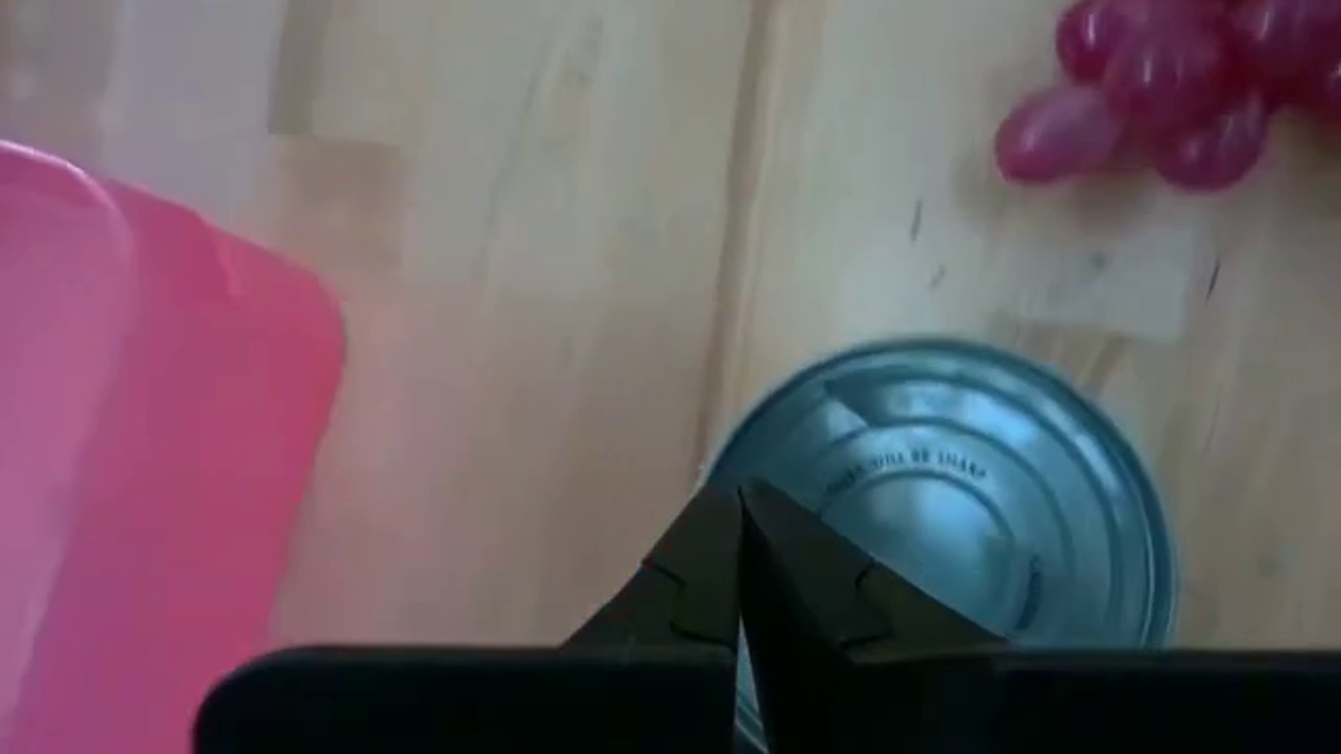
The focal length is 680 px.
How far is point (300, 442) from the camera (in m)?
0.157
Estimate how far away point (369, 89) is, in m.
0.165
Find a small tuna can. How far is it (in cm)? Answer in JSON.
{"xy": [952, 457], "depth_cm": 12.1}
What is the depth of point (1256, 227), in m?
0.144
